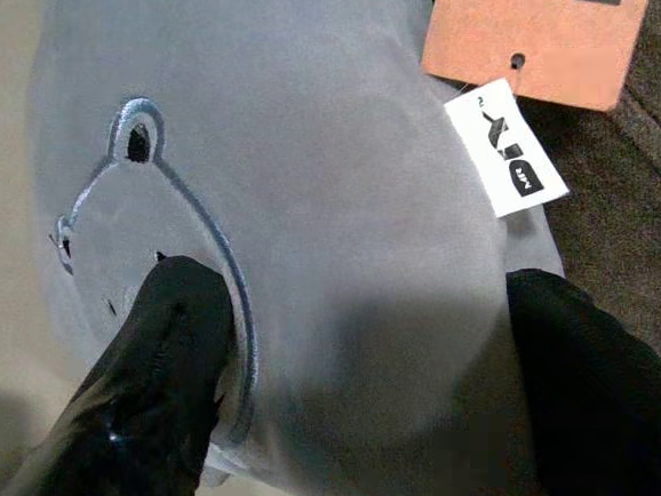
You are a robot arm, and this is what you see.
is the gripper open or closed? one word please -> open
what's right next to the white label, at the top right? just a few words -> an orange tag with a hole
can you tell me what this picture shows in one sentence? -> a soft grey plush item with a stitched animal outline sits between two black gripper fingers, with a white label and an orange tag attached near the top right.
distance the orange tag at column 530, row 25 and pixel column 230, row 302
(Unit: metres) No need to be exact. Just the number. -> 0.08
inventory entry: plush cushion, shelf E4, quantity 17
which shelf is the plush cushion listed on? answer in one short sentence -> it's listed on shelf E4.
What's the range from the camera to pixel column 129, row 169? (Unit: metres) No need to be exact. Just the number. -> 0.10
